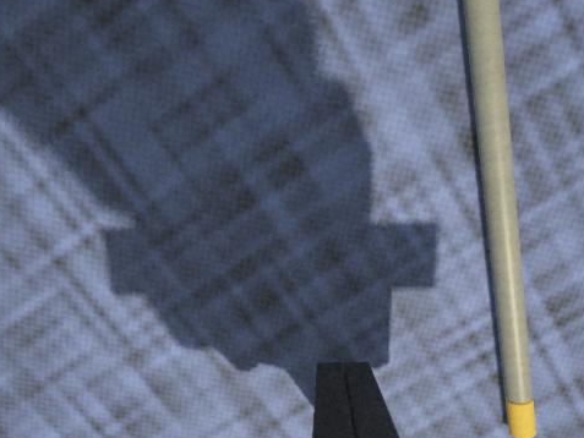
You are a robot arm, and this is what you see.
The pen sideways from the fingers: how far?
Right 1.6 inches
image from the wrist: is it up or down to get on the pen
Up
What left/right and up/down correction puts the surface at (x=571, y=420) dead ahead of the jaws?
Right 3.1 inches and down 0.6 inches
